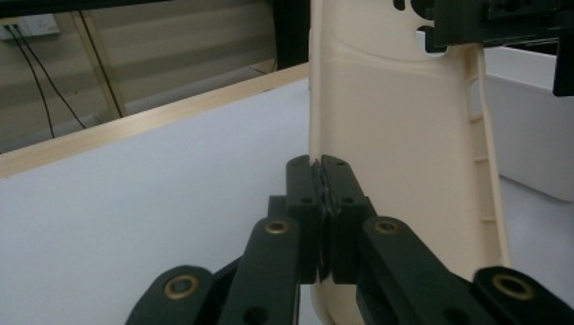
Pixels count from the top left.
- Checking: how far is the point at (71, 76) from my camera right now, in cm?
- roughly 118.4 cm
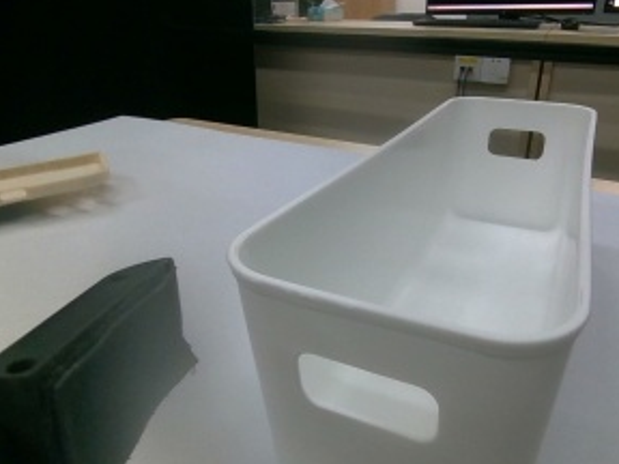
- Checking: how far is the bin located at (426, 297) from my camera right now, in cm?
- roughly 27.1 cm
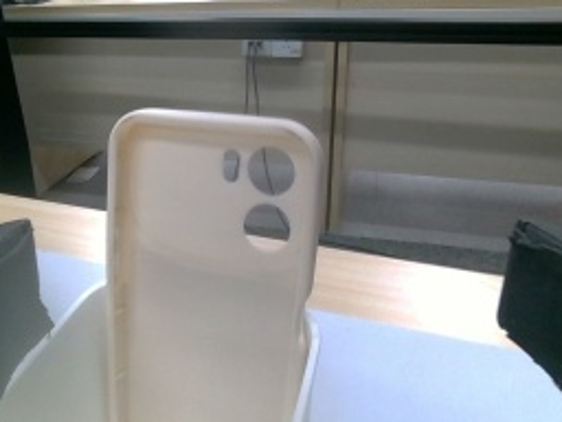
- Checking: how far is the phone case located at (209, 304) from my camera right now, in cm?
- roughly 18.7 cm
